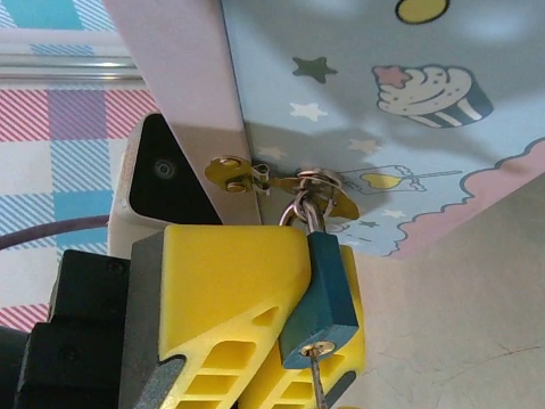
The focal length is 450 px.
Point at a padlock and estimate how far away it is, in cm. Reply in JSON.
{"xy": [322, 322], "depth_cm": 9.2}
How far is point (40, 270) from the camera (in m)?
0.689
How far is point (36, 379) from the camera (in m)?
0.128
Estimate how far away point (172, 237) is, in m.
0.105
